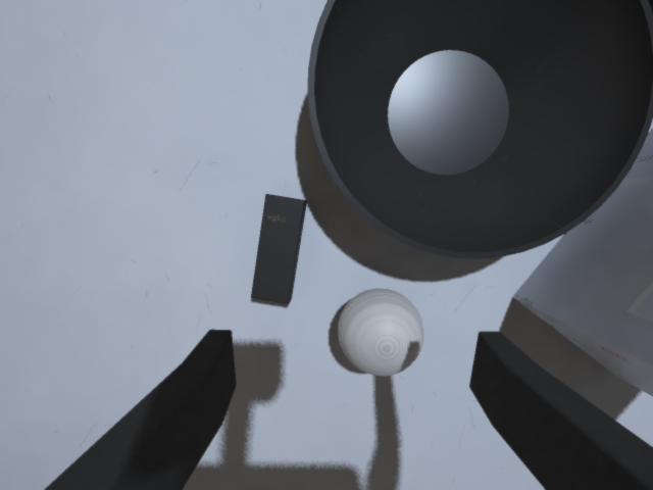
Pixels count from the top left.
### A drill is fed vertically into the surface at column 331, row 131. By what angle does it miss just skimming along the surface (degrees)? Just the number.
34

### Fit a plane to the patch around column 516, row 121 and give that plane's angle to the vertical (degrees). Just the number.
54

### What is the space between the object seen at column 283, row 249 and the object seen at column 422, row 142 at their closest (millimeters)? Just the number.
29

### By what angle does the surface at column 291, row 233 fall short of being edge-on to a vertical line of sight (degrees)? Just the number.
90

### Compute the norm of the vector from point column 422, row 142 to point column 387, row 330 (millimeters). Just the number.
99

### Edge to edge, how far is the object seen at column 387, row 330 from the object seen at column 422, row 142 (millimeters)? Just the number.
29

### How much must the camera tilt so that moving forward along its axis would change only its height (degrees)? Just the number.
6

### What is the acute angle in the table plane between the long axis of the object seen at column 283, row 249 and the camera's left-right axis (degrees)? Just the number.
81

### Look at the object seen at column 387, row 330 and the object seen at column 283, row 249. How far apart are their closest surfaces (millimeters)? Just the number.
28

